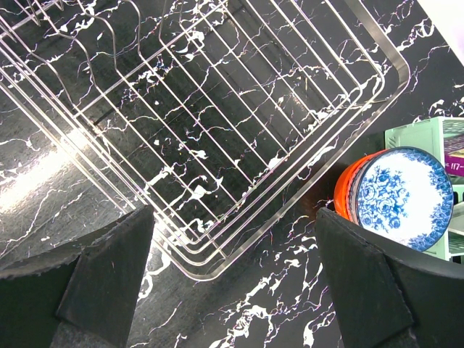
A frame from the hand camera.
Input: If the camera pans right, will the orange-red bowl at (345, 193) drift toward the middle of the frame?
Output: Yes.
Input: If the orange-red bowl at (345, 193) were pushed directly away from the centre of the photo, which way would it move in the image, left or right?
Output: Right.
